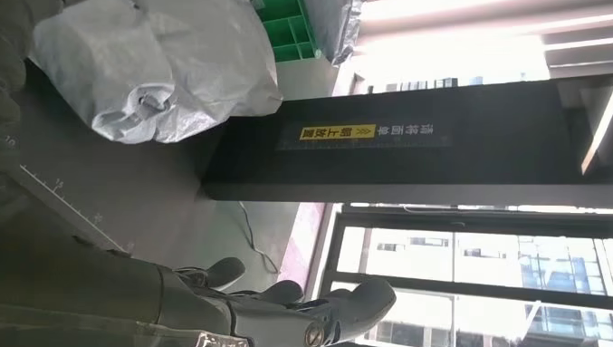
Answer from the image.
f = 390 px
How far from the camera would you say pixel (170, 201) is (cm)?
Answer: 44.5
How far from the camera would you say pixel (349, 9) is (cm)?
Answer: 60.4
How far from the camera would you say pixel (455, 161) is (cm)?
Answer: 40.5
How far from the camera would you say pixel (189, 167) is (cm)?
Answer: 47.7
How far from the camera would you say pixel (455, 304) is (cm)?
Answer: 291.8
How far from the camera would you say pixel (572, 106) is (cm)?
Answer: 39.8
